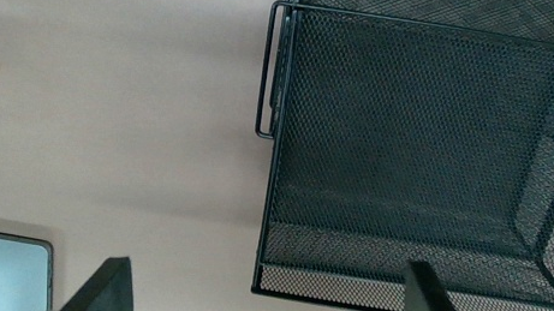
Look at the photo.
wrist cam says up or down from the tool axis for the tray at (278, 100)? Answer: up
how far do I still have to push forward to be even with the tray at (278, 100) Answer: 14.7 cm
